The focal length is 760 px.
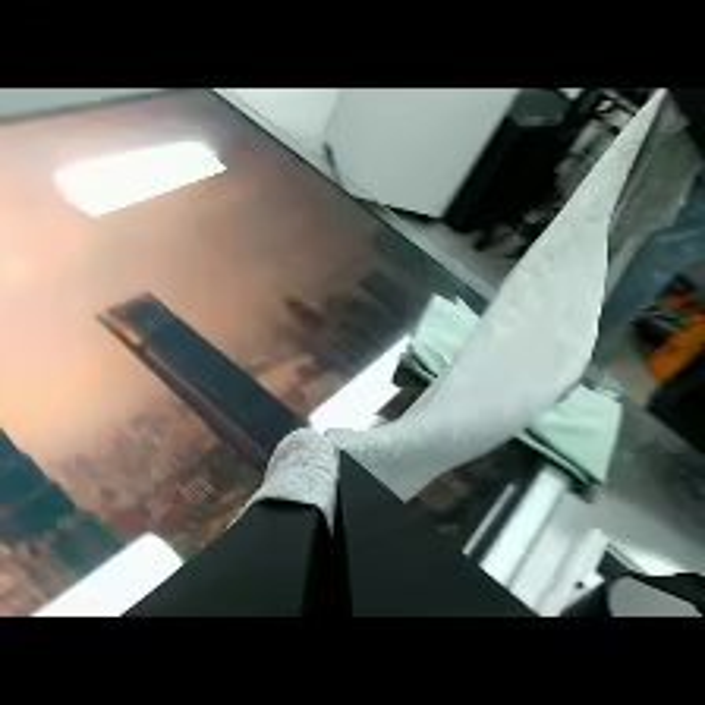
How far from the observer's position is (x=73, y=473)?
29.33 inches

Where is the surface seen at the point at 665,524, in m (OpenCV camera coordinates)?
(0.475, 0.225, 1.065)

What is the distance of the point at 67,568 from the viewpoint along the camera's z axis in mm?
679

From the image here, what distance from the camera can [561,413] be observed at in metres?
1.094

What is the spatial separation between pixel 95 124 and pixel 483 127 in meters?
1.816

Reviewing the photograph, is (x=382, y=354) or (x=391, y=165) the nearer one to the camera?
(x=382, y=354)

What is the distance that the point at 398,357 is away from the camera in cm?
107.3

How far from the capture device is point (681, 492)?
1.132 meters

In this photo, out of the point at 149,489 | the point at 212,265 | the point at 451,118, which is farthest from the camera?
the point at 451,118

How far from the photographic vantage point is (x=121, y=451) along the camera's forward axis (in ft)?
2.570

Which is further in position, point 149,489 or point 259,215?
point 259,215

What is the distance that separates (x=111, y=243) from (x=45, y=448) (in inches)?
13.69

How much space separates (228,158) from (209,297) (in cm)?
35.9

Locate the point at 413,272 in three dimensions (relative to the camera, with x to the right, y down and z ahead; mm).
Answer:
(140, -152, 1240)

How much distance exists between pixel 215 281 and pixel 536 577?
55.8cm

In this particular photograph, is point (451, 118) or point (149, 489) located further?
point (451, 118)

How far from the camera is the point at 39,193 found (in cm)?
101.3

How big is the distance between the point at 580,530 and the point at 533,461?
0.113m

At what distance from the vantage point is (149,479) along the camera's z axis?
77.3 cm

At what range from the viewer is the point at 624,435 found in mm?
1170

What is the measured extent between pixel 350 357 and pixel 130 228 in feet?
1.152

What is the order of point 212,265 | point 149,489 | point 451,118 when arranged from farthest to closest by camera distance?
point 451,118 → point 212,265 → point 149,489

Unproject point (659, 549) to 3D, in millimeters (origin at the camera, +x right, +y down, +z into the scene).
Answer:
(448, 251, 1024)
